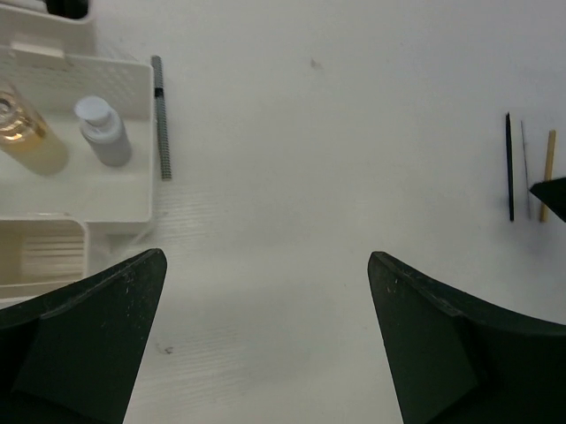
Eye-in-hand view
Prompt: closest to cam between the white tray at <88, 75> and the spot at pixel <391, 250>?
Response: The white tray at <88, 75>

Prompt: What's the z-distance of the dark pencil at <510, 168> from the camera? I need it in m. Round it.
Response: 0.49m

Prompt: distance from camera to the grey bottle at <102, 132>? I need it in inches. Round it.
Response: 10in

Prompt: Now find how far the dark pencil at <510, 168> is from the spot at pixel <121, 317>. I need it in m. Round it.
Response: 0.55m

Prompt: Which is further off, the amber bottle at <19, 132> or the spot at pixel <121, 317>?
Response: The amber bottle at <19, 132>

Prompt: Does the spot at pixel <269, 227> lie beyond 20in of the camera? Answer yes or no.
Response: No

